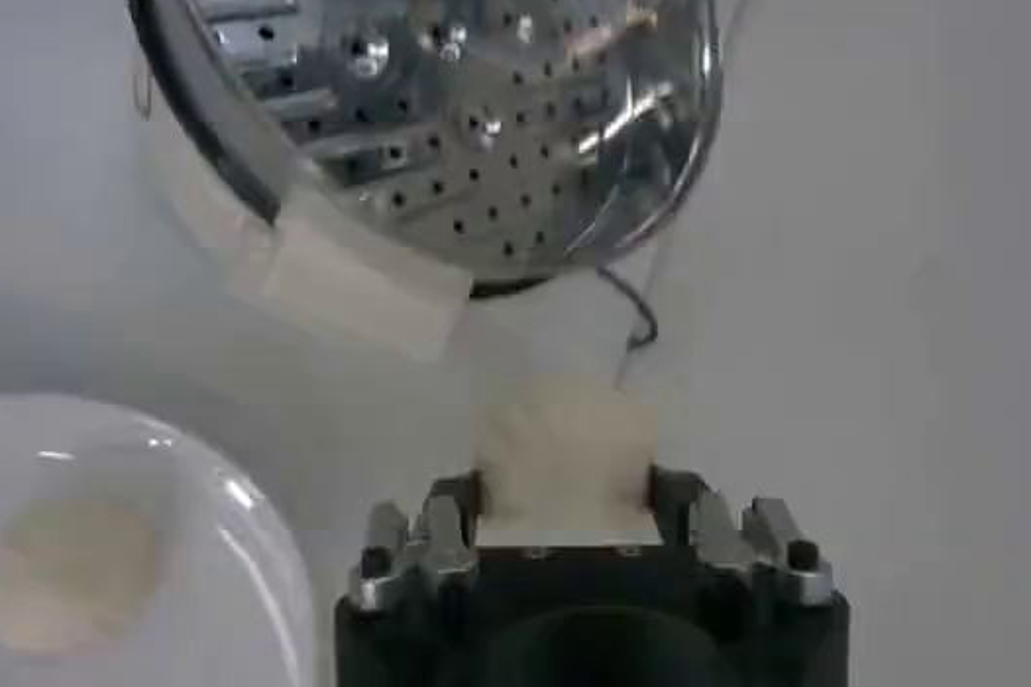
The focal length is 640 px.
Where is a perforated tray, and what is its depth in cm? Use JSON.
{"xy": [474, 83], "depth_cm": 35.4}
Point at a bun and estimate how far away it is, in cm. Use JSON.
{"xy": [564, 452], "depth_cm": 20.0}
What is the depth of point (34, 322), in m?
0.350
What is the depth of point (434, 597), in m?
0.122
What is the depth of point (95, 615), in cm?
34.5
